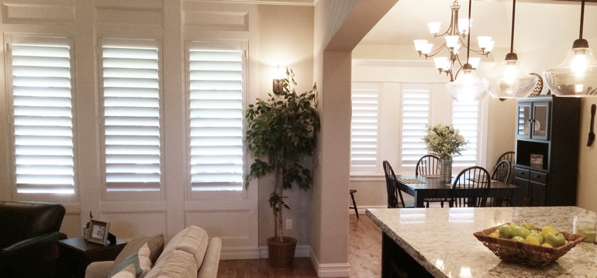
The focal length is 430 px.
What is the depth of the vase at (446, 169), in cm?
498.4
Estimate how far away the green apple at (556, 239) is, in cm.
176.2
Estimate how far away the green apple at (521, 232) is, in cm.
181.7
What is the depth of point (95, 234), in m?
3.568
